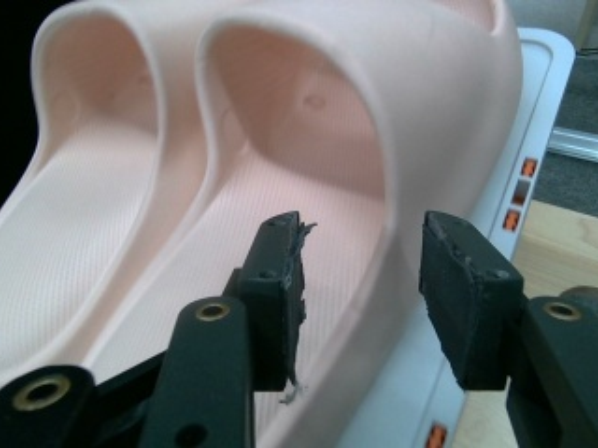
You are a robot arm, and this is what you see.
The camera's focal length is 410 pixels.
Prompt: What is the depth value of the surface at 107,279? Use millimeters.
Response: I'd say 191 millimeters.

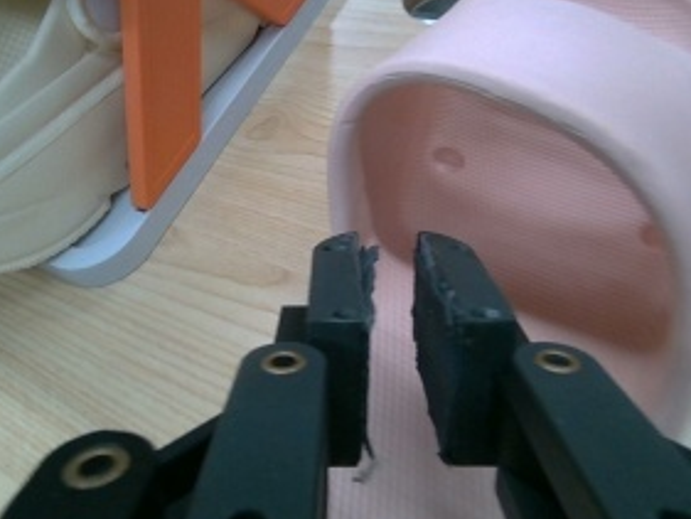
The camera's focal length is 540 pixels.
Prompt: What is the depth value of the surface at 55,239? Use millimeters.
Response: I'd say 185 millimeters.

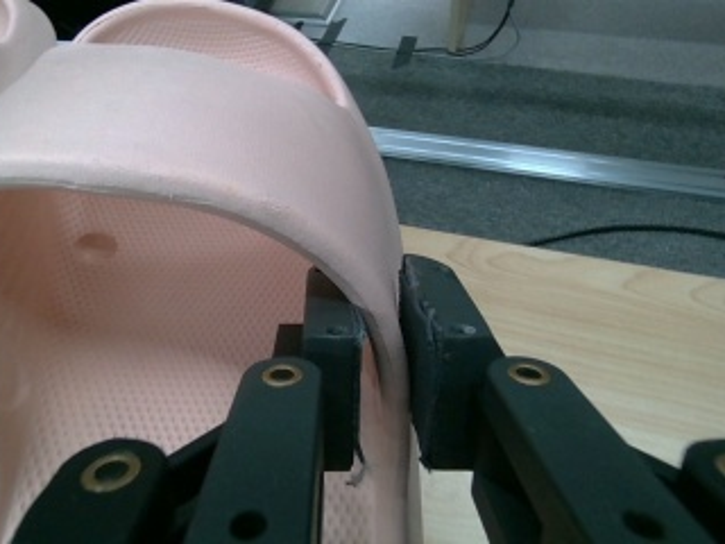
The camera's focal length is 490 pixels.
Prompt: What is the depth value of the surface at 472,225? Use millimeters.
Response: I'd say 1164 millimeters.

